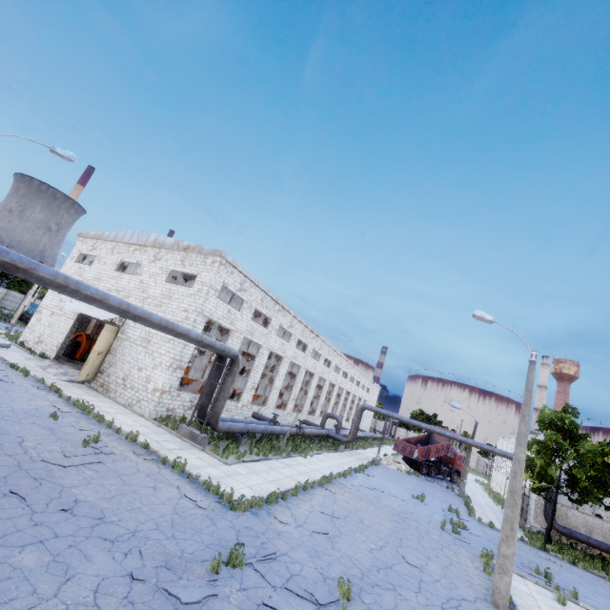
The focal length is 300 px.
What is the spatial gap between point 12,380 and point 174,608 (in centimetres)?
1664

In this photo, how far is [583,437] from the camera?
22.2 m

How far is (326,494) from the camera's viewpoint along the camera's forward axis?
1573 centimetres

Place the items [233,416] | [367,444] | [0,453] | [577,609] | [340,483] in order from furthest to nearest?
[367,444]
[233,416]
[340,483]
[577,609]
[0,453]

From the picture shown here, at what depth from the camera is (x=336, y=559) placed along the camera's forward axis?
959cm

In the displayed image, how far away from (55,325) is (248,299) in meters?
16.6

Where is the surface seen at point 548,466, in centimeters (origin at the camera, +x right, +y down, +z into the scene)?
(1891, 1255, 2369)

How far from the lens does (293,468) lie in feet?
60.3

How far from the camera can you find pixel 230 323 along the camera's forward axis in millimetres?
23000

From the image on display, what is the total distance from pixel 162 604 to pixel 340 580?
505 centimetres

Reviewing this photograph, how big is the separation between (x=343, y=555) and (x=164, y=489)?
20.6ft

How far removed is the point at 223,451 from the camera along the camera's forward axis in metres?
16.1

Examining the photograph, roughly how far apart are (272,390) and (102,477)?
21.1 metres

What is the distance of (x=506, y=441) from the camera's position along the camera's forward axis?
43375mm

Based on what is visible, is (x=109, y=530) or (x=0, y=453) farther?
(x=0, y=453)

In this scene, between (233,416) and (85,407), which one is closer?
(85,407)

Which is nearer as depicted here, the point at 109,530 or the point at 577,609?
the point at 109,530

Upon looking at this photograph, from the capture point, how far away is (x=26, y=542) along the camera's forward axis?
19.6 feet

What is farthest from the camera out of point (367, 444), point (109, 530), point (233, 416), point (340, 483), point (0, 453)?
point (367, 444)

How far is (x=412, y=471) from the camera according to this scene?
3375cm

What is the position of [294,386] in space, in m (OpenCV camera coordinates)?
(-1.23, 9.14, 34.22)

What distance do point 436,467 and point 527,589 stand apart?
25.5m

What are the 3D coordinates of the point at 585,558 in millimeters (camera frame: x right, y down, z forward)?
(19255, 17359, 20922)
